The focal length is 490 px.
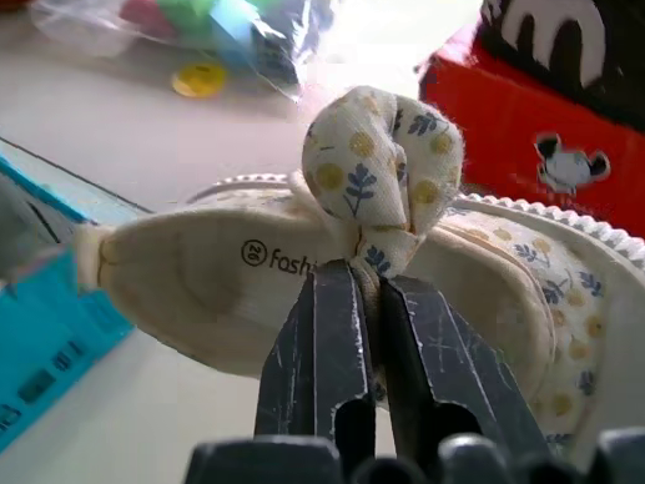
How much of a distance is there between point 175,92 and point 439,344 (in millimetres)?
410

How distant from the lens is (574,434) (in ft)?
0.422

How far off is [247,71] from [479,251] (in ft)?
1.221

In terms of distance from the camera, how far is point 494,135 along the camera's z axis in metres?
0.319

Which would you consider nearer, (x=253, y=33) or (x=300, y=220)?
(x=300, y=220)

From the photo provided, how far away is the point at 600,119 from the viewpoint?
27.0 centimetres

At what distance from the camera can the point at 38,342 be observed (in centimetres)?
22.9

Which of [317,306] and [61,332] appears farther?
[61,332]

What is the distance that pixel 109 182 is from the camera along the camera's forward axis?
36.6cm

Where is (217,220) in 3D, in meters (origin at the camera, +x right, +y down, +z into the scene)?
(-0.029, -0.006, 0.136)

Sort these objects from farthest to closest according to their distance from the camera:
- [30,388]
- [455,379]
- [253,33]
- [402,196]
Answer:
[253,33]
[30,388]
[402,196]
[455,379]

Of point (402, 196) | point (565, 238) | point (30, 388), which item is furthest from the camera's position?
point (30, 388)

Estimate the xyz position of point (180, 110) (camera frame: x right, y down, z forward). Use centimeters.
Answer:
(-11.8, -10.9, 41.5)

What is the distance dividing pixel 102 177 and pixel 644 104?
1.154ft

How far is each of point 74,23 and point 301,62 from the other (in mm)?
222

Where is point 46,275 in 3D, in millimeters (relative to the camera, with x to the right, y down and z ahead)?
(-121, 15, 216)

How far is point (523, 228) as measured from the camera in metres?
0.136

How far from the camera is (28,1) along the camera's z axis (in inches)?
20.23

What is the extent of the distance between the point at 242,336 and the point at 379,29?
427mm

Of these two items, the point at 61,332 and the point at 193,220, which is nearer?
the point at 193,220

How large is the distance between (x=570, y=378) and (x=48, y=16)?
529 mm

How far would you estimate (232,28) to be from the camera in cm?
41.6

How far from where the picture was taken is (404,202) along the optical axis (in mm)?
107
